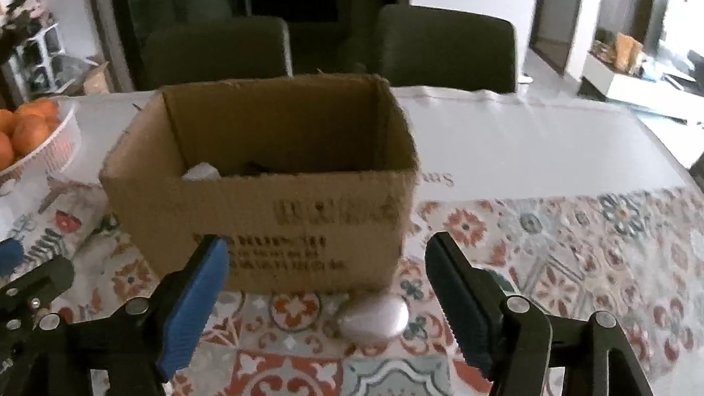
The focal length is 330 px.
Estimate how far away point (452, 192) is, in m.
0.396
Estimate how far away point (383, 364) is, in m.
0.237
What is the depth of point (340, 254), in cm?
24.9
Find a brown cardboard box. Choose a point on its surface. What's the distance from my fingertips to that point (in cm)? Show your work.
Where the fingertips would meet: at (328, 242), depth ≈ 12.9 cm
Brown cardboard box: at (325, 214), depth ≈ 21.8 cm
Forward = object depth - fingertip depth = 21.8 - 12.9 = 8.9 cm
Right of the fingertips ≈ -0.1 cm
Down from the fingertips ≈ 0.5 cm
Distance = sqrt(forward^2 + right^2 + down^2) = sqrt(8.9^2 + (-0.1)^2 + 0.5^2) = 8.9 cm
